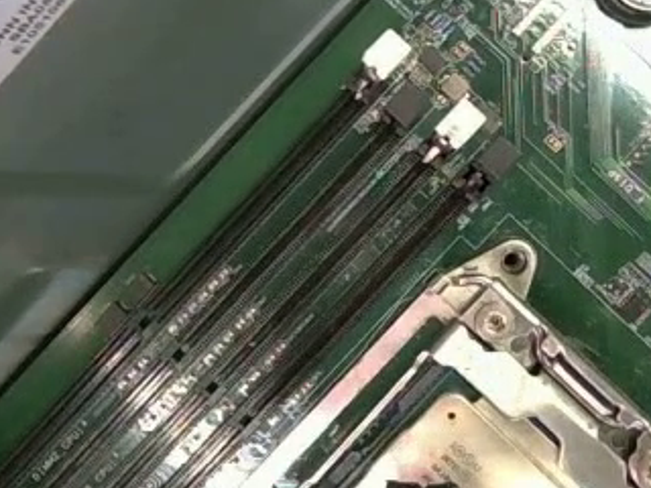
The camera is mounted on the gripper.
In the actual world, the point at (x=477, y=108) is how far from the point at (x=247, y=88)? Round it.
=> 5 cm
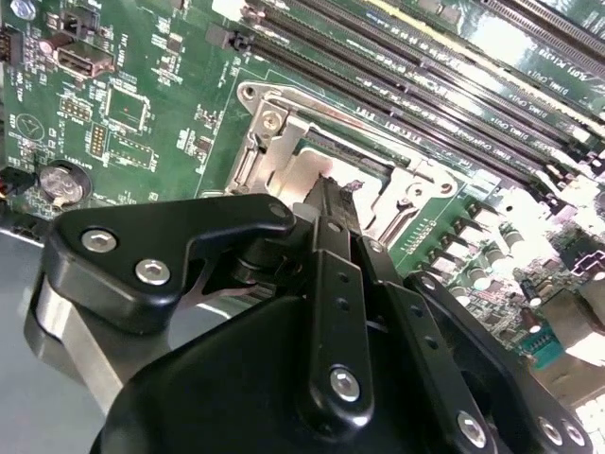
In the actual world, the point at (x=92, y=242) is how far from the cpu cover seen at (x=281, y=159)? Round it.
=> 10 cm
